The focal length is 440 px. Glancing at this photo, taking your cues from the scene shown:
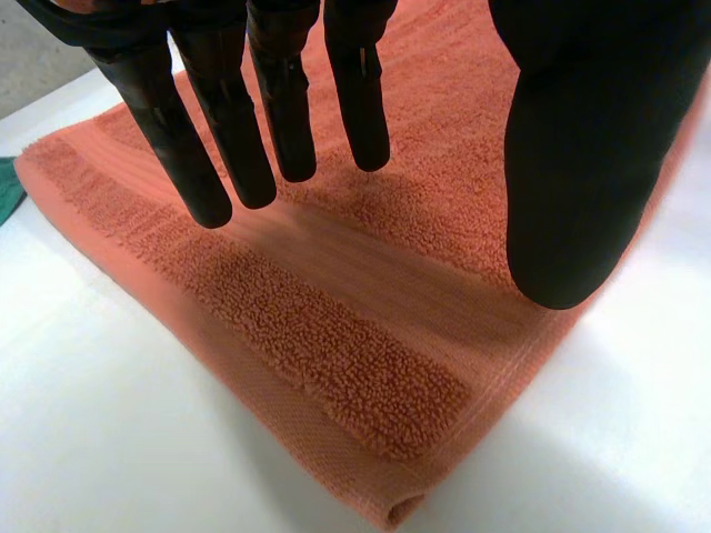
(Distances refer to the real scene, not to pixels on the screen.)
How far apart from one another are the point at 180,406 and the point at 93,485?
3.8cm

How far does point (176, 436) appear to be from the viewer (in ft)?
0.532

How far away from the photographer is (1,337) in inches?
8.10

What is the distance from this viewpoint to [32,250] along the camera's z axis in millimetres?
248

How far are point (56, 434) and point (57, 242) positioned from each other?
0.407ft

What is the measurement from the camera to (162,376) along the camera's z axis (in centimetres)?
17.9

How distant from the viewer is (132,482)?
153 mm

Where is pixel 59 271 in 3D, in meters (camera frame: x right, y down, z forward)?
(-0.158, 0.001, 0.231)

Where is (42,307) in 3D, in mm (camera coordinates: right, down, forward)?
(-156, 18, 214)

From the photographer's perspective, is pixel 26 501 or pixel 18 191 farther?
pixel 18 191

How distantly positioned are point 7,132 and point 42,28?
0.178 metres

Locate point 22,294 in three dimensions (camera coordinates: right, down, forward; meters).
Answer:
(-0.172, 0.013, 0.222)

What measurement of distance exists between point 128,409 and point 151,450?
22 mm

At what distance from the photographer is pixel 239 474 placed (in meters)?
0.150

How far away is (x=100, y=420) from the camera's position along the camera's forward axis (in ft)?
0.560

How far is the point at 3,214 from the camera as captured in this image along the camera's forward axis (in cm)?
28.4

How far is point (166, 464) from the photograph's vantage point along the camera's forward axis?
156 millimetres

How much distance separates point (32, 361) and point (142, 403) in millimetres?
65

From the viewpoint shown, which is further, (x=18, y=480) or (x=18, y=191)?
(x=18, y=191)
